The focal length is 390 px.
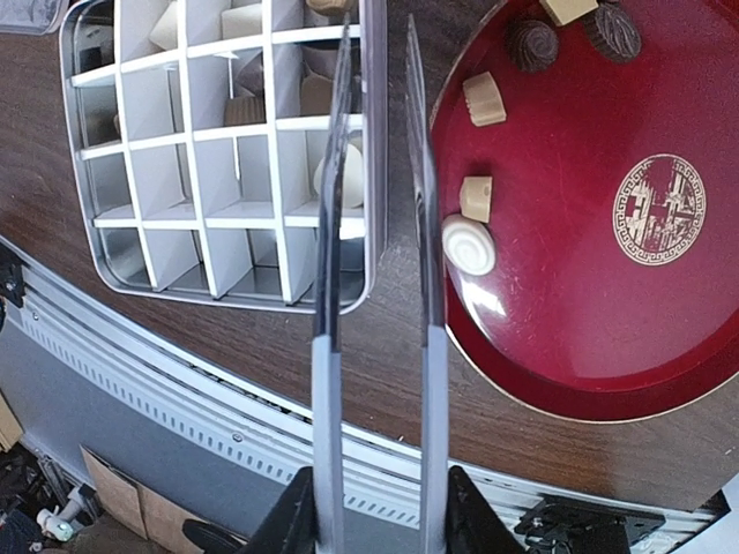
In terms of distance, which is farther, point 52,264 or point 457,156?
point 52,264

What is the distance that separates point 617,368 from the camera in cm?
24.4

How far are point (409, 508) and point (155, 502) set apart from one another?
0.40m

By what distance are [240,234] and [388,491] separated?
275 mm

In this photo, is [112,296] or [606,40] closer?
[606,40]

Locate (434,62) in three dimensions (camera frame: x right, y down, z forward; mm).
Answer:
(31, -111, 185)

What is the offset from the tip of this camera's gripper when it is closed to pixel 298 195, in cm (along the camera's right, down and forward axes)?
(-4.0, -9.4, 10.1)

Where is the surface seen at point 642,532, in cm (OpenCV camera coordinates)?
(33.2, 32.1, 33.3)

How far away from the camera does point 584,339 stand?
23.8cm

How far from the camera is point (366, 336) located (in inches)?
10.46

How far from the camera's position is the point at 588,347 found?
0.788 feet

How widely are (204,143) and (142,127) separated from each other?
44mm

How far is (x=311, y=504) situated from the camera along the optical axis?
7.8 cm

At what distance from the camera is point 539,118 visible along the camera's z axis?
0.18m

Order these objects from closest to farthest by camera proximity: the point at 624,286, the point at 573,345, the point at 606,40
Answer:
the point at 606,40 → the point at 624,286 → the point at 573,345

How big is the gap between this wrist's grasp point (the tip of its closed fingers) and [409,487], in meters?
0.28

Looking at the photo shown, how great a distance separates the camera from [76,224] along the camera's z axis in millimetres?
269

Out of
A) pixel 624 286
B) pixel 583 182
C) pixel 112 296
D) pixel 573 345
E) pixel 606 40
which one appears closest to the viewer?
pixel 606 40

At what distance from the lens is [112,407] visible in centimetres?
36.9

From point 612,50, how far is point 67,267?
0.45 meters

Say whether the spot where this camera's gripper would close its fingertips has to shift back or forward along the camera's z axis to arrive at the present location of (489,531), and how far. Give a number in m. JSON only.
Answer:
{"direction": "back", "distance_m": 0.031}

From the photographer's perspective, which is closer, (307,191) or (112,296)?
(307,191)

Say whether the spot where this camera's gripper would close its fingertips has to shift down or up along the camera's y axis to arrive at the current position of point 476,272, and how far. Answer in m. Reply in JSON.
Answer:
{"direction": "up", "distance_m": 0.055}

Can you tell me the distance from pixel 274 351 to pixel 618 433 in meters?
0.30

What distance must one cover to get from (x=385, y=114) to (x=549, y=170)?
94 mm

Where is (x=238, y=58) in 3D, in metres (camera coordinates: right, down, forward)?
(-0.073, -0.116, 0.180)

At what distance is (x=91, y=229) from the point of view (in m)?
0.20
